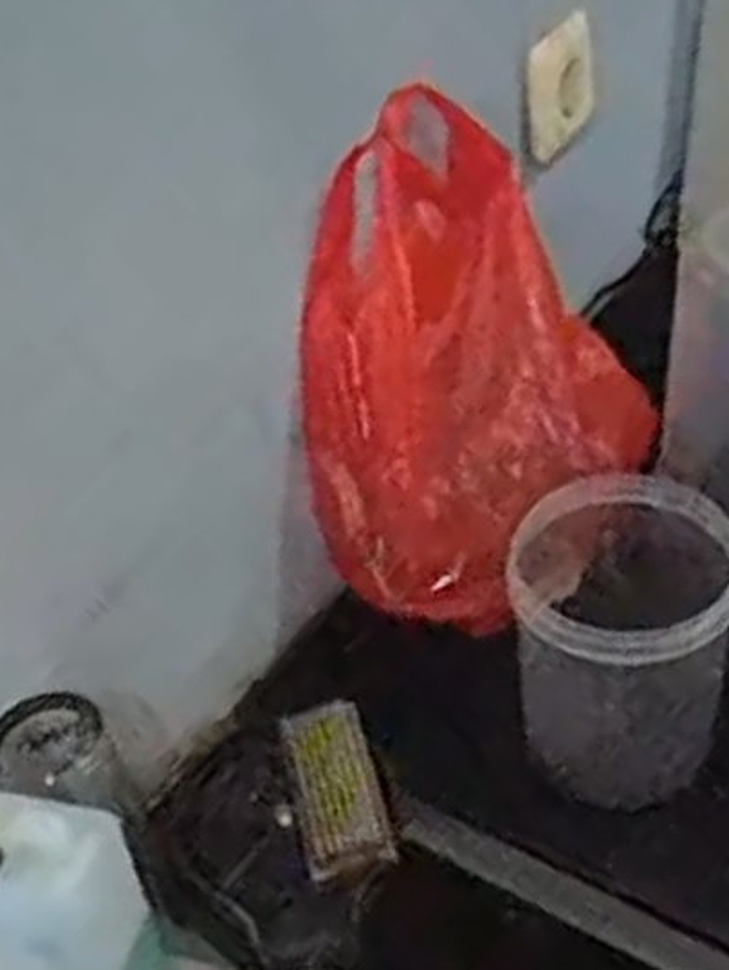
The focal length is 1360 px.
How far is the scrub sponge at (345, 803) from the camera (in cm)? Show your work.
Opposite edges: (312, 709), (358, 874)
Physical size: about 9.2 cm
Size in pixels = sqrt((358 - 312)^2 + (874 - 709)^2) = 171 px
Distance = focal length * physical size / size in pixels = 1360 * 9.2 / 171 = 73.2 cm
